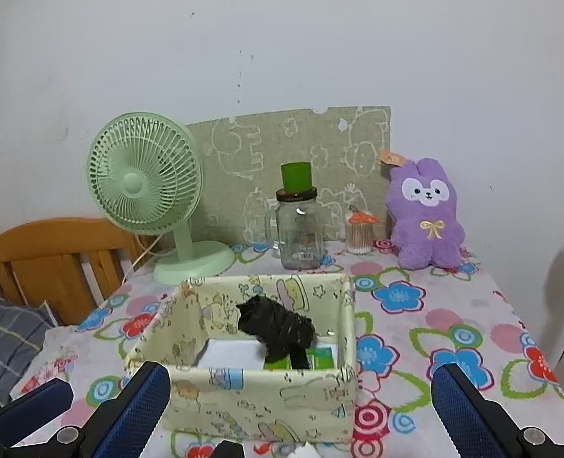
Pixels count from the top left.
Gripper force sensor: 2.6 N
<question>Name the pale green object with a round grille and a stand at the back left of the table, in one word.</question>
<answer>Fan</answer>
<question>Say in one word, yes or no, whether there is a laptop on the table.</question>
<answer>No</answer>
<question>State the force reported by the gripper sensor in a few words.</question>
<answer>2.6 N</answer>
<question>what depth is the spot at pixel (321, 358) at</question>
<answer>31.3 centimeters.</answer>
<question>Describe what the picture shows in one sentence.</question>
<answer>A robot gripper faces a table with a floral cloth, holding a patterned pale yellow box with a dark object inside, a light green fan, a glass mug jar with a green item on top, a small container and a purple plush toy.</answer>
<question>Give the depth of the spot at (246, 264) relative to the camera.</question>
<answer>63.8 centimeters.</answer>
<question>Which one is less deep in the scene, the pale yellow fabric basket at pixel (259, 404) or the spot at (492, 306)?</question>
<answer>The pale yellow fabric basket at pixel (259, 404).</answer>
